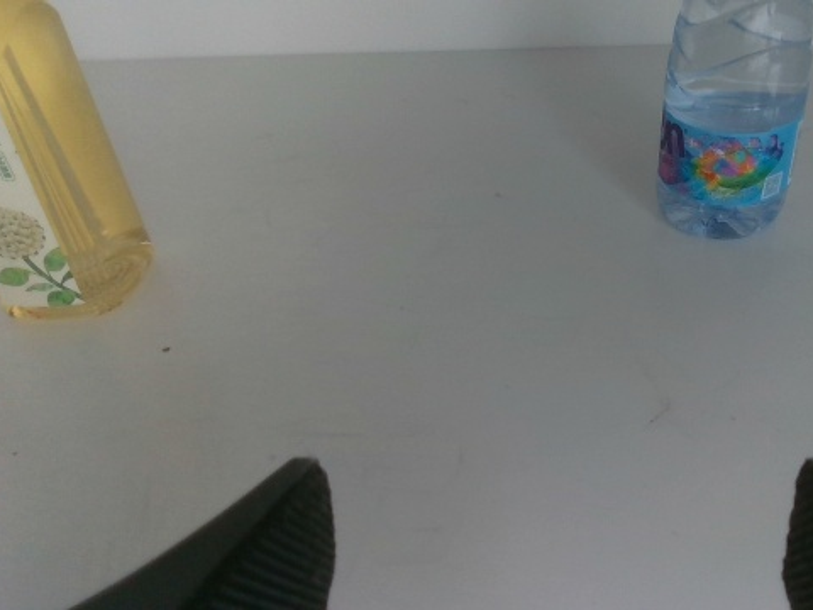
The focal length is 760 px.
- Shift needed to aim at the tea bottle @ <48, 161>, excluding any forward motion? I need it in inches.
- 8.0 in left, 0.6 in up.
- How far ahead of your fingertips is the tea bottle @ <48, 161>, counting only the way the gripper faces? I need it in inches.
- 8.6 in.
